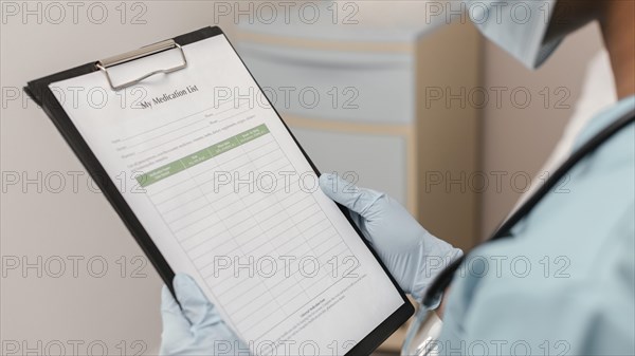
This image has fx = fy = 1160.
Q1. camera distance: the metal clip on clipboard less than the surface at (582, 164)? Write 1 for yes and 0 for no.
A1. 0

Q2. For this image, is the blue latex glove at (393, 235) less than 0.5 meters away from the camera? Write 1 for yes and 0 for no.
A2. 0

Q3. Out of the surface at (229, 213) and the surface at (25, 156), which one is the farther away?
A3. surface at (25, 156)

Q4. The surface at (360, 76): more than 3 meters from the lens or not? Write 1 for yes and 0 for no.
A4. 0

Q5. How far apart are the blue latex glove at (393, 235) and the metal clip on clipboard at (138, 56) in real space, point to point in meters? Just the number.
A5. 0.36

